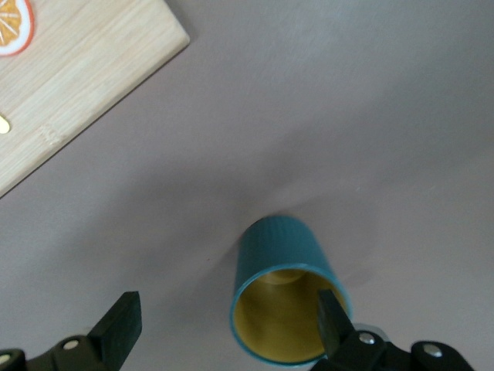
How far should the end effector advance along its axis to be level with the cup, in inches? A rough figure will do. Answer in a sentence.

The fingertips would draw even with the cup after a forward move of 5 inches.

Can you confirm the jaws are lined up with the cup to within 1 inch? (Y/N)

N

